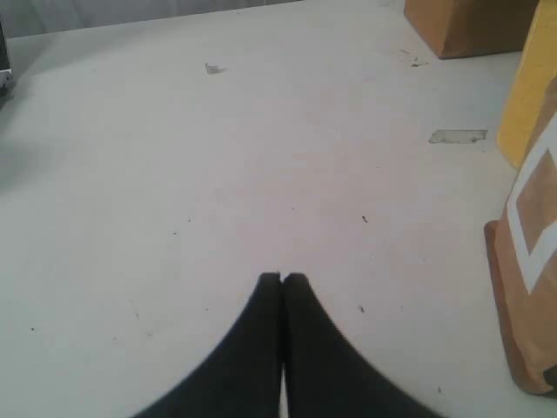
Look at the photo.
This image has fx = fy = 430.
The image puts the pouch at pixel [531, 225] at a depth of 23.1 centimetres.
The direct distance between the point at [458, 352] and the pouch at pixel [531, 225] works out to 8.1 centimetres.
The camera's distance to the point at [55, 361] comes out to 25.4 centimetres.
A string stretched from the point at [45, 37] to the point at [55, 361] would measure 53.7 centimetres.
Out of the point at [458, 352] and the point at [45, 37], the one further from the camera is the point at [45, 37].
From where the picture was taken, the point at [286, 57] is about 53.9 centimetres away.
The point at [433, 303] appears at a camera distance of 26.9 centimetres.
